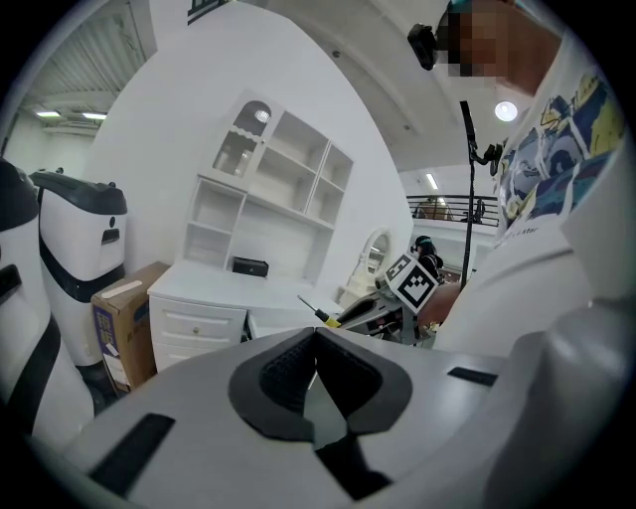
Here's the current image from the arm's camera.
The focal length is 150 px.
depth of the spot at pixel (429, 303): 9.0 in.
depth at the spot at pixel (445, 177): 130.6 in.
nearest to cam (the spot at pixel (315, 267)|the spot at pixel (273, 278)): The spot at pixel (273, 278).
